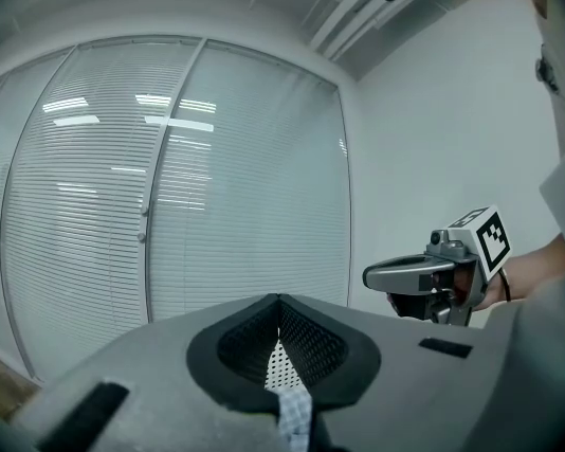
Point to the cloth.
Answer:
[295,417]

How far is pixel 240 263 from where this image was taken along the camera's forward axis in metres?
0.690

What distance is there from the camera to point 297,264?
80.2 cm

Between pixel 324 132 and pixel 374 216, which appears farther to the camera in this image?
pixel 374 216

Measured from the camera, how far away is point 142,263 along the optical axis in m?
0.503

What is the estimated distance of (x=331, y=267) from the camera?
890 mm

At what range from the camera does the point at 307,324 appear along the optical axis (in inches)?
2.95

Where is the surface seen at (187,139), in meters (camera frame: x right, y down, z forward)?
(-0.430, -0.392, 0.599)

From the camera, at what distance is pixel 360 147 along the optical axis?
3.378ft

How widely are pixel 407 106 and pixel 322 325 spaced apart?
1.397 metres

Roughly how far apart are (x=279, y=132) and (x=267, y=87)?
0.336m

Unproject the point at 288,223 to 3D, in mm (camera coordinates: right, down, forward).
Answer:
(29, -10, 787)

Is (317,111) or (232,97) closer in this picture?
(232,97)

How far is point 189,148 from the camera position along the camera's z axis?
604mm

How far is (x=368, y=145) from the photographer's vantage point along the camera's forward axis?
107.9 centimetres

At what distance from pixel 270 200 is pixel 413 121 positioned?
1076 mm

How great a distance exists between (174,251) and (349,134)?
126.8cm

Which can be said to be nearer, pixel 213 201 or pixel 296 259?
pixel 213 201
